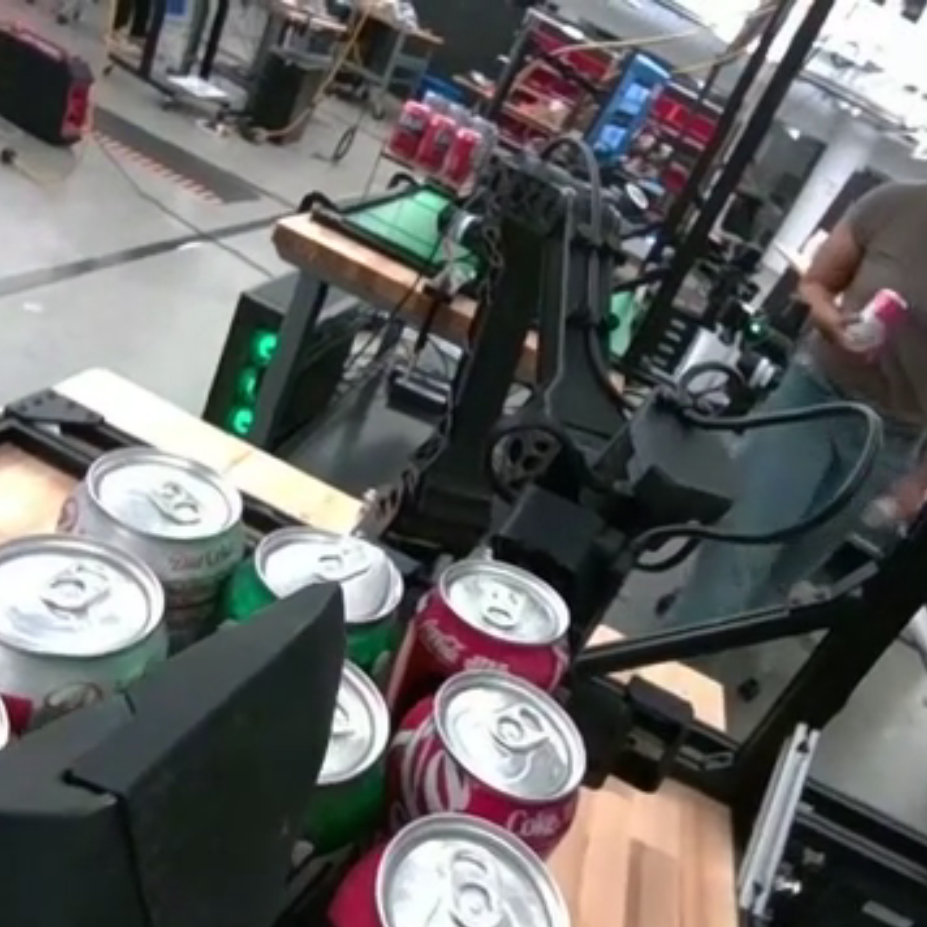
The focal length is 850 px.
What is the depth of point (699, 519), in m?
0.440
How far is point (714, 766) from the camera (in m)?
0.745
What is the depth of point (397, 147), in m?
2.003
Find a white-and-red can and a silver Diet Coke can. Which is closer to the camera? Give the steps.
White-and-red can: at (488, 743), depth ≈ 26.5 cm
Silver Diet Coke can: at (152, 503), depth ≈ 29.5 cm
Compare the depths: 26.5 < 29.5
Closer: white-and-red can
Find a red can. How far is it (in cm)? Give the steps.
Position in the image: (488, 623)
Edge pixels: (406, 640), (568, 617)
Span in pixels = sqrt((568 - 406)^2 + (640 - 617)^2) = 164 px
Real span ≈ 6.5 cm
Depth = focal length * real span / span in pixels = 850 * 6.5 / 164 = 33.7 cm
